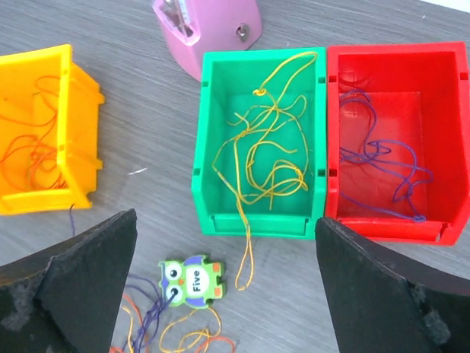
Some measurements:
Prompt: How wide do my fingers need to spread to hold the owl toy at <192, 283>? Give it in mm.
Response: ~67 mm.

Prompt: Between the yellow plastic bin at <33, 98> and the owl toy at <192, 283>, what's the distance? Give it in mm.
Response: ~332 mm.

Prompt: camera to the owl toy at <192, 283> distance pls
Give it in mm.
Response: ~347 mm.

